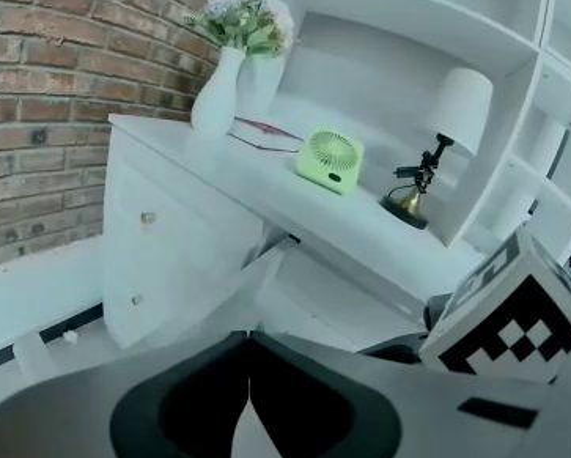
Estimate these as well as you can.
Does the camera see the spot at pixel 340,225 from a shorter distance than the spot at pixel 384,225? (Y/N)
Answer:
Y
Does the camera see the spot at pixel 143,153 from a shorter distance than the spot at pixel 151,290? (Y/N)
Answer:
Y
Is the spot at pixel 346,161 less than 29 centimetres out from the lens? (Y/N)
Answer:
N
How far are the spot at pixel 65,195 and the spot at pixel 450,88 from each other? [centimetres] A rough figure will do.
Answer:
97
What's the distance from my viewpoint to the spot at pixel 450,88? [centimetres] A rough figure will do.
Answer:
44
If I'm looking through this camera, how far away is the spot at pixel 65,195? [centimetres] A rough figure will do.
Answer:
45
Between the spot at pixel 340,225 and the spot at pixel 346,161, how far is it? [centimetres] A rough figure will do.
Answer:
23
